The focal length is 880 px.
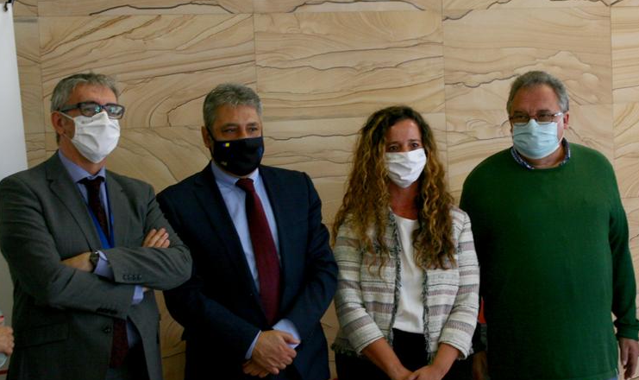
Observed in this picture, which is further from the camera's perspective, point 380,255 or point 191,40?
point 191,40

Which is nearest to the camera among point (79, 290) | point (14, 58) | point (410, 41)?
point (79, 290)

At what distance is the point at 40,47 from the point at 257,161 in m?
1.19

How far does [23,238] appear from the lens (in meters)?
2.68

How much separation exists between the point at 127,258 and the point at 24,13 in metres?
1.36

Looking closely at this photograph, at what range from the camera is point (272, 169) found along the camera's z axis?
122 inches

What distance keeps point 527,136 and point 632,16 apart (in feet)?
6.06

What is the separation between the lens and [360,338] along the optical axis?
2805 mm

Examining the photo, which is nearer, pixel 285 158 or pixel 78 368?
pixel 78 368

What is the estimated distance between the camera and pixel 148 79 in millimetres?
3729

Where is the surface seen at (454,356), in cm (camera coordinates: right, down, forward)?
(43, 53, 282)

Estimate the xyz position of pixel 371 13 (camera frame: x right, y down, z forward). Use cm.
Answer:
(23, -79, 401)

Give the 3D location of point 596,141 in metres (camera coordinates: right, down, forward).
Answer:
(1.38, -0.24, 4.39)

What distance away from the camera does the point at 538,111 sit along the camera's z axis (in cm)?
297

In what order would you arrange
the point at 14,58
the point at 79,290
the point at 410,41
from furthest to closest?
the point at 410,41 → the point at 14,58 → the point at 79,290

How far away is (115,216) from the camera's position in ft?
9.40

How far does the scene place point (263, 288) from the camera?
2900mm

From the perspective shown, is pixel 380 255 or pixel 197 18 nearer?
pixel 380 255

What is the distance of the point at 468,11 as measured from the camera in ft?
13.7

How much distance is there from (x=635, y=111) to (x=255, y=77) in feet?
6.45

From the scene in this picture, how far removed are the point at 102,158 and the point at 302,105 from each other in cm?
124

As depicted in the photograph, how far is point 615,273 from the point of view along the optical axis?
3.07 metres

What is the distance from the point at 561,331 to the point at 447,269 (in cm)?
43
